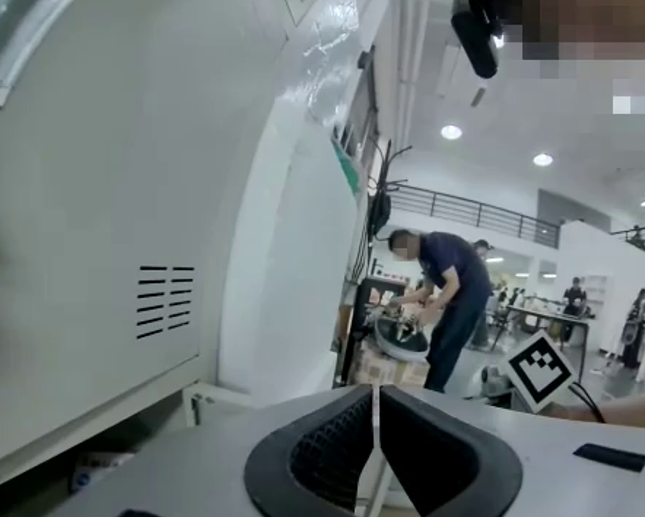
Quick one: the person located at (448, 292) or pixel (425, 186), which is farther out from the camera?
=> pixel (425, 186)
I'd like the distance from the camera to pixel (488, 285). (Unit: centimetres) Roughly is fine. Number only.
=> 111
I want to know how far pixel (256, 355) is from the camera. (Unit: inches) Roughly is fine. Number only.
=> 11
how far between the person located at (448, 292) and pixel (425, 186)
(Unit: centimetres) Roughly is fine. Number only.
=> 519
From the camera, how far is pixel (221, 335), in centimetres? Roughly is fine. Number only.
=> 27
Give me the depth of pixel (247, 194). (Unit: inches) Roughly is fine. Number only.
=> 11
